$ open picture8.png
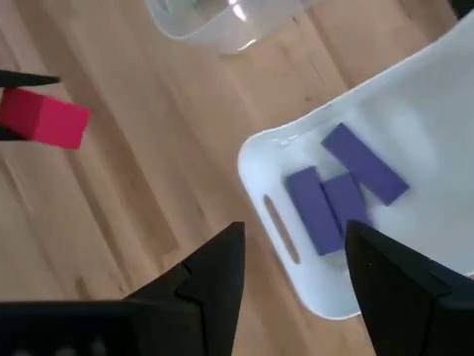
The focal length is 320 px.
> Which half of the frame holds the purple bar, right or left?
Right
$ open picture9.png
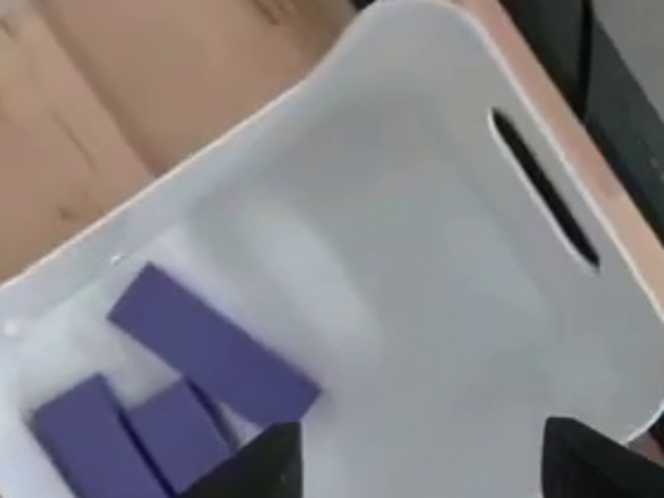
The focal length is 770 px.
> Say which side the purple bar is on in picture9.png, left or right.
Left
